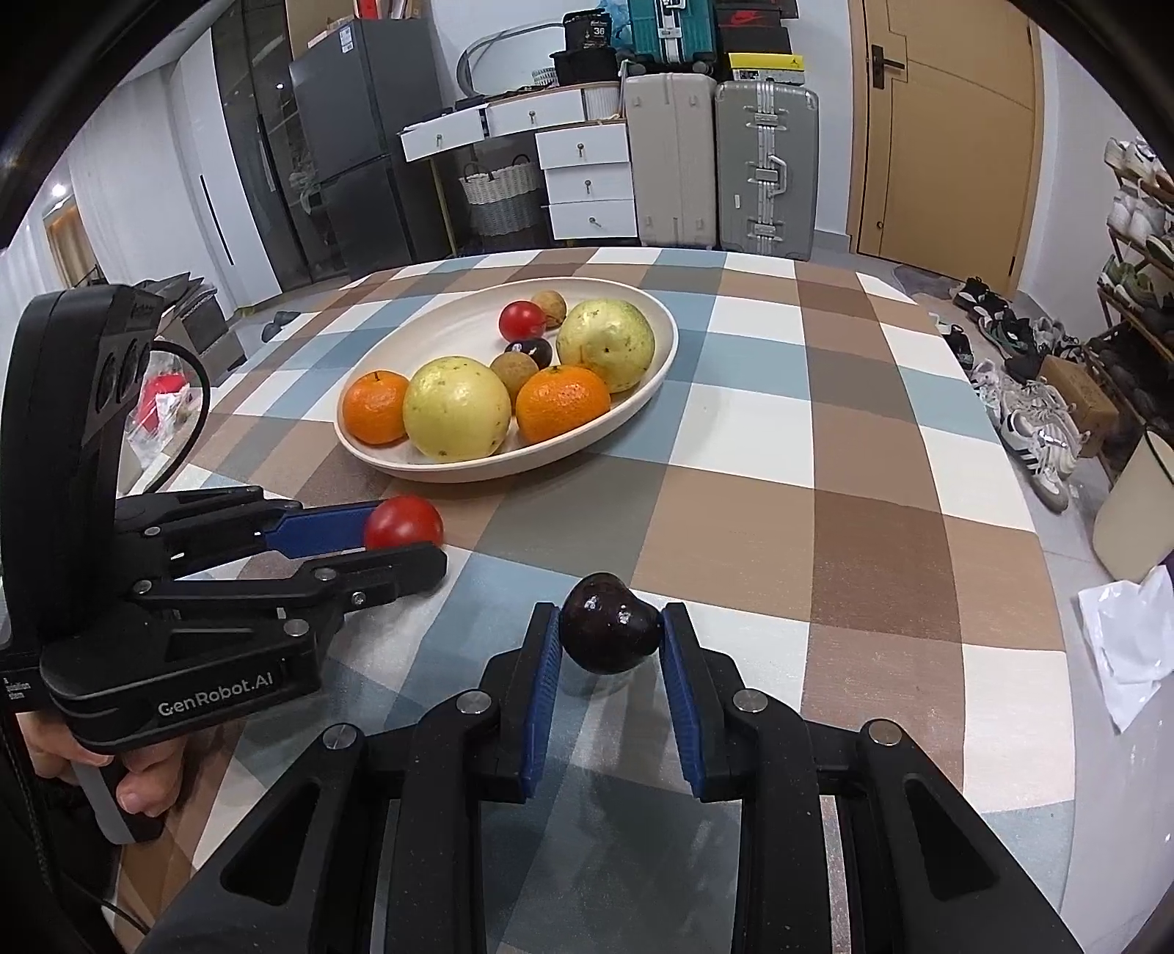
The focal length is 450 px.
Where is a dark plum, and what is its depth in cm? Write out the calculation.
Location: (610, 624)
Edges: (567, 596), (643, 659)
Apparent span = sqrt((643 - 567)**2 + (659 - 596)**2) = 99 px
Actual span ~ 2.8 cm
Depth = focal length * actual span / apparent span = 450 * 2.8 / 99 = 12.7 cm
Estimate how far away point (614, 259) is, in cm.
42.3
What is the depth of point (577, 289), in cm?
31.5
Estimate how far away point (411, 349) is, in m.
0.295
